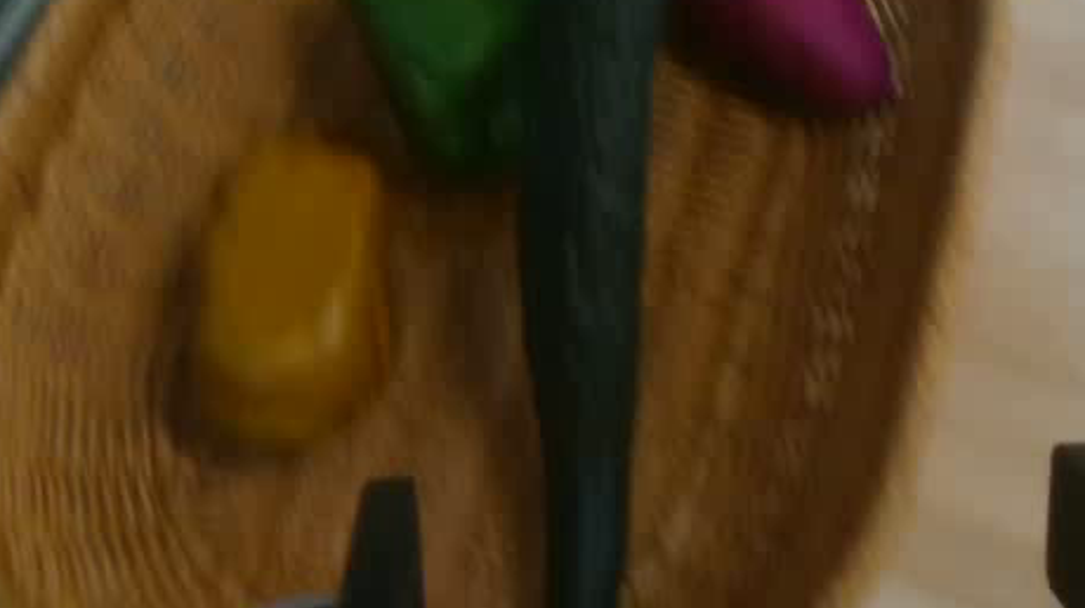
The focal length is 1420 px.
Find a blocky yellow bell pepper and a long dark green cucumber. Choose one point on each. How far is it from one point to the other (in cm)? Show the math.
Blocky yellow bell pepper: pixel (288, 291), depth ≈ 38.5 cm
Long dark green cucumber: pixel (600, 149), depth ≈ 37.1 cm
Gap across the image ≈ 9.1 cm
Depth gap = 38.5 - 37.1 = 1.4 cm
Straight-line distance = sqrt(gap across the image^2 + depth gap^2) = sqrt(9.1^2 + 1.4^2) = 9.2 cm
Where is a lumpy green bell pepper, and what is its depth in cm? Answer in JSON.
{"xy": [444, 8], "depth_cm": 41.0}
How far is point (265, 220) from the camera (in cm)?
39.5
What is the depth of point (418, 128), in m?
0.42
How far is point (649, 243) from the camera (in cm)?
44.6
